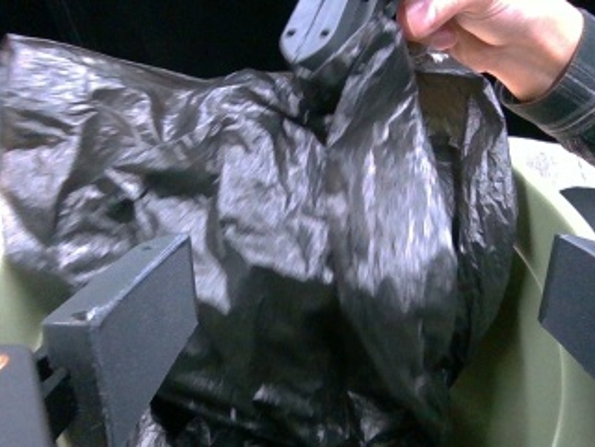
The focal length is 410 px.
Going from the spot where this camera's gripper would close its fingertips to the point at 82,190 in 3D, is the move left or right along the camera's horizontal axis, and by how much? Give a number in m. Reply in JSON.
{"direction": "left", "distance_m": 0.112}

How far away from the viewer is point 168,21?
1.310m

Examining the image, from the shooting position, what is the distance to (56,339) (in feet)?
0.213

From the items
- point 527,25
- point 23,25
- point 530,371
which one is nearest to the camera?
point 530,371

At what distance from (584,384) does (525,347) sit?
0.041 meters

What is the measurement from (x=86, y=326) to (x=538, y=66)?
25.9 centimetres

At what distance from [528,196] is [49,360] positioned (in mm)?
176

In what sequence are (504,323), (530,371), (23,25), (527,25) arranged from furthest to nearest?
(23,25) > (527,25) > (504,323) > (530,371)

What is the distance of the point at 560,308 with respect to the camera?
0.286ft

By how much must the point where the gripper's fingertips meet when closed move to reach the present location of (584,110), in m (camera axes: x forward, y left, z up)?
(0.116, -0.154, 0.076)

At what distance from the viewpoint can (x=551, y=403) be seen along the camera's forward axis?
0.135 meters

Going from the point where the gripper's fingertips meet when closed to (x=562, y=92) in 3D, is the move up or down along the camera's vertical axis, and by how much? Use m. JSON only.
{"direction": "up", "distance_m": 0.086}

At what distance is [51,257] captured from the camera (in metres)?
0.168

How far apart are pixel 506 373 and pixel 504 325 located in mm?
22

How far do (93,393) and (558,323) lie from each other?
0.094 metres

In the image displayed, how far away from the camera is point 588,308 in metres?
0.079

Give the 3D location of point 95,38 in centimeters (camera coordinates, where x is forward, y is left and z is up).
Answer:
(143.7, 68.5, 63.3)

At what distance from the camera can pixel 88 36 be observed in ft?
4.632

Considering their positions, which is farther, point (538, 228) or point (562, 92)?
point (562, 92)

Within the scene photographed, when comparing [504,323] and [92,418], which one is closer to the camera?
[92,418]

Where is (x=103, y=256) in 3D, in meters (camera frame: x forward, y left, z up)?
(0.176, 0.081, -0.014)

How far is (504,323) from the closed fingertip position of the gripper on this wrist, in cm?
10.6

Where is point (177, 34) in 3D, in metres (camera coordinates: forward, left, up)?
(1.328, 0.381, 0.606)

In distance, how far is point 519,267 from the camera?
174 millimetres

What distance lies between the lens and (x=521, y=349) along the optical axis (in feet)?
0.534

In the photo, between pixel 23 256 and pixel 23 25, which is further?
pixel 23 25

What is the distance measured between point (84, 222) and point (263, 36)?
1.169 metres
